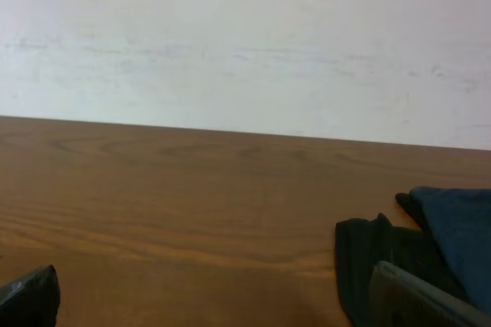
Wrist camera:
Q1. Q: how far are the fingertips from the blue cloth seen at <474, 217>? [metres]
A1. 0.39 m

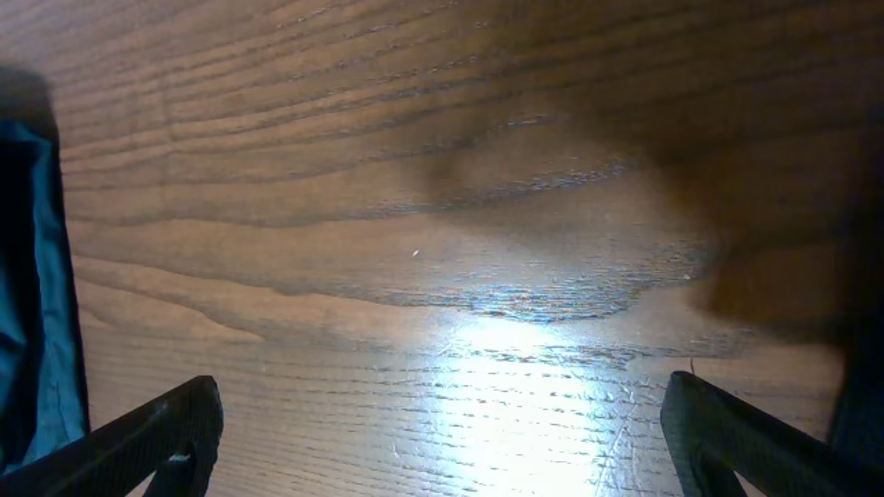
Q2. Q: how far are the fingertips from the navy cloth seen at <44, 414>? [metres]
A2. 0.31 m

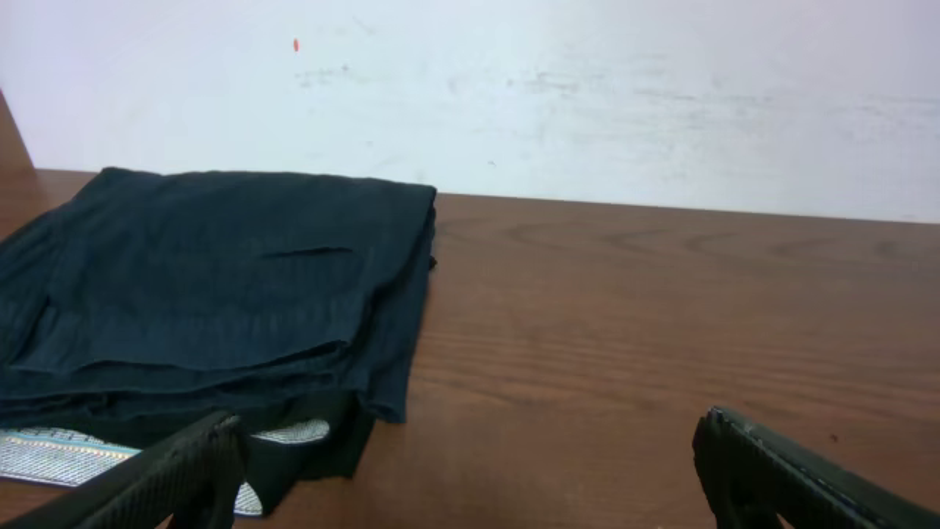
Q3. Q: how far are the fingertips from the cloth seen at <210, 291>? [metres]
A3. 0.26 m

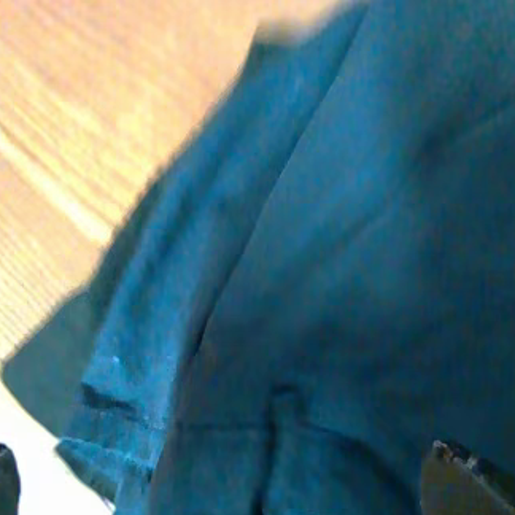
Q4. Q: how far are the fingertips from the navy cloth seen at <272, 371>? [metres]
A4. 0.09 m

